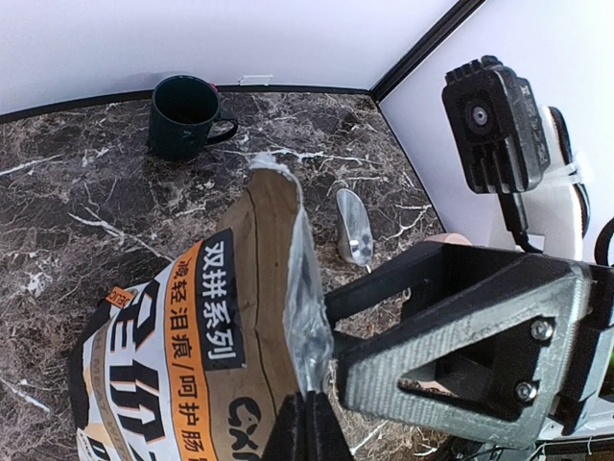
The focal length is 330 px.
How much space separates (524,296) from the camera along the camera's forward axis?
0.250 feet

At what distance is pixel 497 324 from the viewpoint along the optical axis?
77 millimetres

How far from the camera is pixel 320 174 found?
54.6 centimetres

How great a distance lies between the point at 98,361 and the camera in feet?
0.524

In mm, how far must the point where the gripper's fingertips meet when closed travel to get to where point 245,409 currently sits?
26

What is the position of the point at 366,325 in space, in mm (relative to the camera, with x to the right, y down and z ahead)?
(100, 139, 472)

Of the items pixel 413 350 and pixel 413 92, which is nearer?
pixel 413 350

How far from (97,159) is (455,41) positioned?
724 mm

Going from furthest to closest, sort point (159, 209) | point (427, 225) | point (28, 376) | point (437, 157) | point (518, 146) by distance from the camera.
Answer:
point (437, 157), point (427, 225), point (159, 209), point (28, 376), point (518, 146)

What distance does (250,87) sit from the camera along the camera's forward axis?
56.0 centimetres

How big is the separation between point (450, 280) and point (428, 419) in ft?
0.241

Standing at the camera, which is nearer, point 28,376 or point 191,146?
point 28,376

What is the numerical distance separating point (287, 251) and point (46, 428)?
1.174 ft

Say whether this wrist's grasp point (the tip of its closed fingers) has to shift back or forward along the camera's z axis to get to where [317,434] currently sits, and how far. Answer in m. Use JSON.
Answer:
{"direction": "back", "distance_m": 0.024}

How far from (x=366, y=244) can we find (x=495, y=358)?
39.3cm

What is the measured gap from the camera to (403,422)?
0.261 feet

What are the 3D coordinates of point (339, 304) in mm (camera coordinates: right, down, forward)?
(15, 27, 120)

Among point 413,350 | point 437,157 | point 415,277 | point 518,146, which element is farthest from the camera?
point 437,157

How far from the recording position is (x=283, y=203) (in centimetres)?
11.3

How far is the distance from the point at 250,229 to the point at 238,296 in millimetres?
25

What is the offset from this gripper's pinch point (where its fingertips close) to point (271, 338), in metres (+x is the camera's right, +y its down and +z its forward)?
(-0.011, -0.020, 0.008)

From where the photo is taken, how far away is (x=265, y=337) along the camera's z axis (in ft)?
0.336

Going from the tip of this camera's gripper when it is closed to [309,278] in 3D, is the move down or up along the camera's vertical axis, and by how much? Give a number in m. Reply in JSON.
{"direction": "up", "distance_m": 0.040}

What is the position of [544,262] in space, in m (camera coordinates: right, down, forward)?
(0.078, 0.010, 0.085)

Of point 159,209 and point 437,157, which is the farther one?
point 437,157

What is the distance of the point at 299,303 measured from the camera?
0.321 feet

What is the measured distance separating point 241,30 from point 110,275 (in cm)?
40.0
